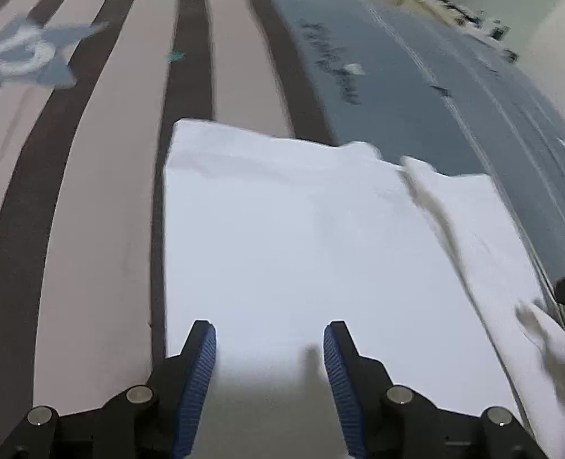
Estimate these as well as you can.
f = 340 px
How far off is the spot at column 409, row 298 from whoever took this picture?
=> ~206mm.
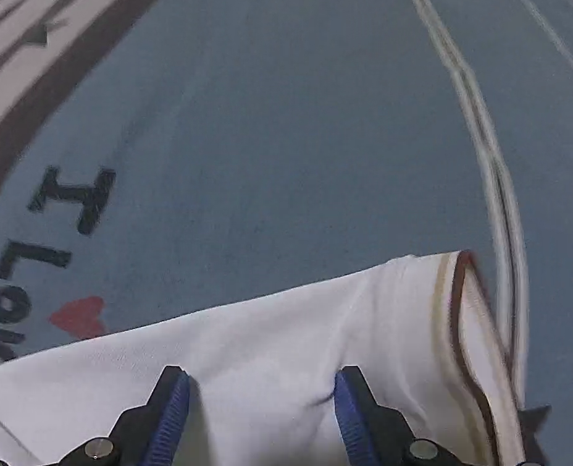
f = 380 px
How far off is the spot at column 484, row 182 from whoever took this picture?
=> ~167mm.
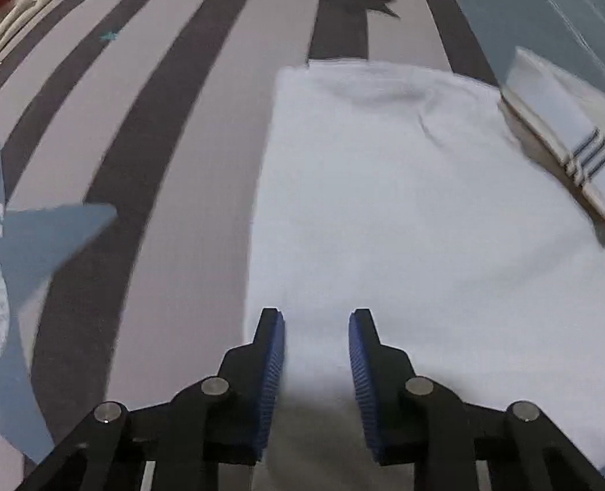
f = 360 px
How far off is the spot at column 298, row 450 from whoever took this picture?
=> ~109mm.
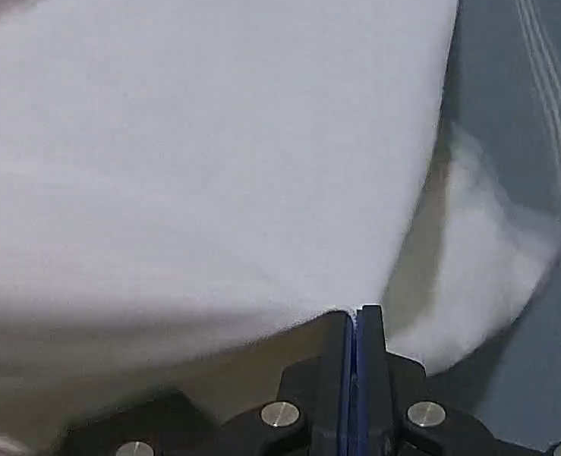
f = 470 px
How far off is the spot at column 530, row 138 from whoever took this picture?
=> ~357mm.
